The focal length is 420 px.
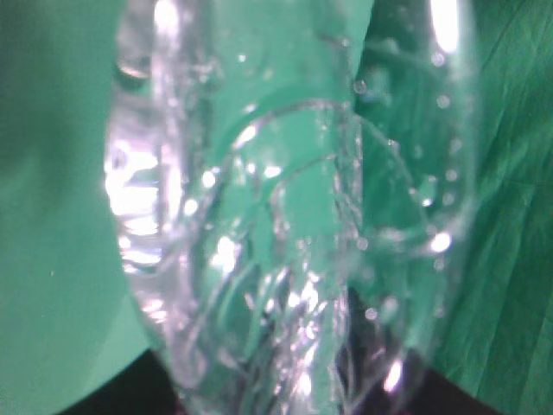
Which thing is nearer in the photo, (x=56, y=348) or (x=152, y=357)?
(x=152, y=357)

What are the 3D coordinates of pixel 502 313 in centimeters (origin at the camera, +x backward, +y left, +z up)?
(-36.1, -18.9, -10.2)

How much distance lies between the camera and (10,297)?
15.3cm

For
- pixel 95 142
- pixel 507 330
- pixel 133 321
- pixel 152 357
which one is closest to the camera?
pixel 152 357

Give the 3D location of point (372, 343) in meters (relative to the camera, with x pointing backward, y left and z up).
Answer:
(-0.086, -0.019, -0.031)

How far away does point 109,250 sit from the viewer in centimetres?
19.0

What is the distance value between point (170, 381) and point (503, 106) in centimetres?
38.1

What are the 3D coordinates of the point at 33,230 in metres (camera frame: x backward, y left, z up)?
(-0.156, 0.089, -0.014)

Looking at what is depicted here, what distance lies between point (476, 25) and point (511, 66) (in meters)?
0.049

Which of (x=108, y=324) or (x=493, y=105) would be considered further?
(x=493, y=105)

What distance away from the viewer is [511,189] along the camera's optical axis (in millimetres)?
364

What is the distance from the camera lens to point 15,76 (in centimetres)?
13.8

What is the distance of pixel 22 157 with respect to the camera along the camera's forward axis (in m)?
0.146

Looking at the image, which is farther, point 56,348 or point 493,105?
point 493,105

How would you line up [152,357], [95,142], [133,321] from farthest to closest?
[133,321]
[95,142]
[152,357]

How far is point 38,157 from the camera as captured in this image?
0.498ft

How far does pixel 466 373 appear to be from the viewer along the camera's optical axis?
37.0 centimetres

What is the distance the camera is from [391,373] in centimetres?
7.6

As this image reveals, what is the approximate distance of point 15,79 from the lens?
138 mm

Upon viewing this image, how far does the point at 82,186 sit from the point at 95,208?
1.3 centimetres

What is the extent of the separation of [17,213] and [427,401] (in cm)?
14.3

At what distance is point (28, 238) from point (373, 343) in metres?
0.130
